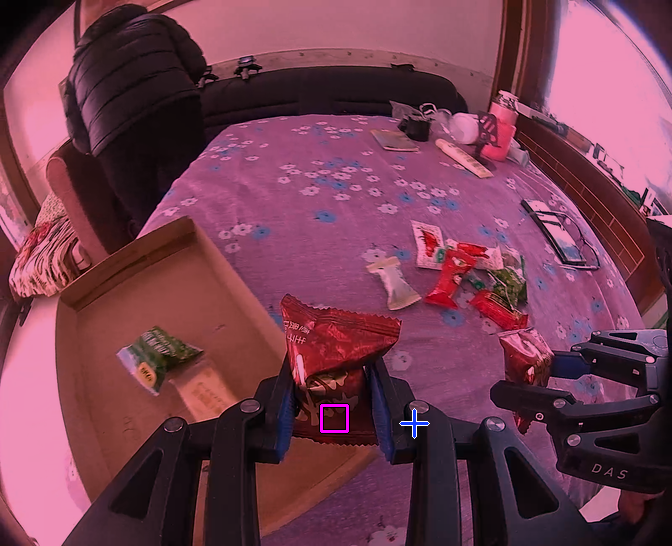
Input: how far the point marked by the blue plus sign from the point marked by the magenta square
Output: 3.7 centimetres
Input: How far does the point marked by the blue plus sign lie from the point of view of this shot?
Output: 7.1 centimetres
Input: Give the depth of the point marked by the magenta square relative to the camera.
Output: 9.6 centimetres
